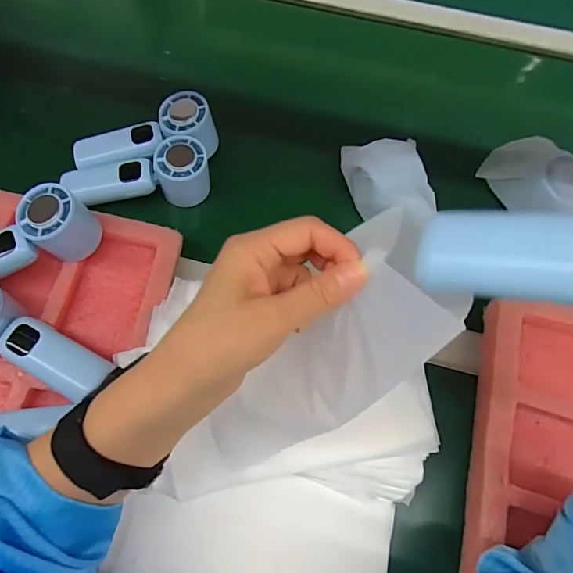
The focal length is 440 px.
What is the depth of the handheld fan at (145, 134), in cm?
47.7
